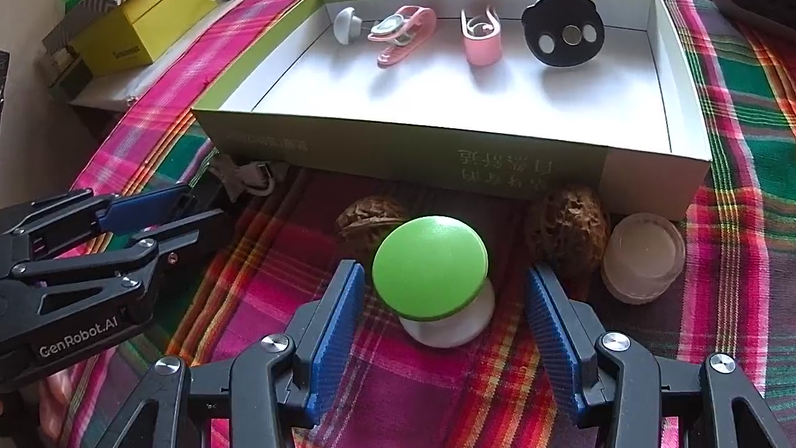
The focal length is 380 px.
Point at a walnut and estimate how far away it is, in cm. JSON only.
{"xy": [568, 232], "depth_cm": 10.8}
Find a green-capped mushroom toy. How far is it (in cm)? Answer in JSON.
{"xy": [429, 267], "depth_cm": 10.4}
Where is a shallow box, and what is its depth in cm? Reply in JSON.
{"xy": [659, 167], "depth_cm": 10.8}
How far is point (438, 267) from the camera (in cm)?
10.3
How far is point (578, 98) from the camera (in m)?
0.177
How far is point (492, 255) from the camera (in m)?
0.135
